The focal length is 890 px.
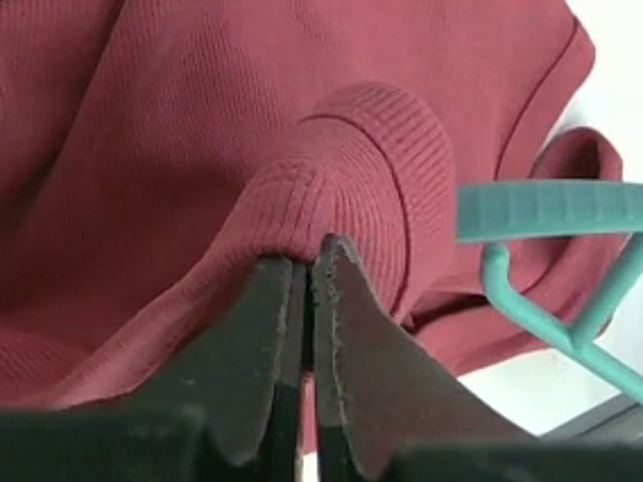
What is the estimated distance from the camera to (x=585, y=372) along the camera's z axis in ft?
1.501

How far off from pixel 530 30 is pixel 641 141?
137 mm

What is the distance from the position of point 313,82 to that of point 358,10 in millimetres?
34

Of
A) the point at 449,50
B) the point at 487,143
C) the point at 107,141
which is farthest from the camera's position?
the point at 487,143

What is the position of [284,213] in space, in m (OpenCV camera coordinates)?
(-0.006, -0.004, 0.136)

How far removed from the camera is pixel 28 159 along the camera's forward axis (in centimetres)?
21.3

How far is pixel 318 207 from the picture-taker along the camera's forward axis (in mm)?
139

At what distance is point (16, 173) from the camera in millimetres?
212

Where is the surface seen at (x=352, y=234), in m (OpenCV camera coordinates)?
(0.005, -0.001, 0.143)

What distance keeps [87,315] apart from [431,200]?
0.112 m

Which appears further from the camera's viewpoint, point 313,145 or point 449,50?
point 449,50

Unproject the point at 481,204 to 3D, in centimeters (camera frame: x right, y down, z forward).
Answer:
(3.5, -0.8, 19.6)

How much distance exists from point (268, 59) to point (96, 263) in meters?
0.076

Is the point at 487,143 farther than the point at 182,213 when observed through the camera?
Yes

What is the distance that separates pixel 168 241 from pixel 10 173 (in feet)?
0.169

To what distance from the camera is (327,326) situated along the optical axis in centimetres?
10.4

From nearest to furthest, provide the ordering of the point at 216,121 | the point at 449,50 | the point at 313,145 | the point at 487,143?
the point at 313,145 → the point at 216,121 → the point at 449,50 → the point at 487,143

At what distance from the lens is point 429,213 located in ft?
0.521

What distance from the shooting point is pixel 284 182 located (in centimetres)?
14.1

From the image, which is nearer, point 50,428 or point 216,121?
point 50,428

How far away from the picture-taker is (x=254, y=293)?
0.116 meters

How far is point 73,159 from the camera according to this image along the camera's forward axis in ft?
0.730

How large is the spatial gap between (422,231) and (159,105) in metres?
0.103
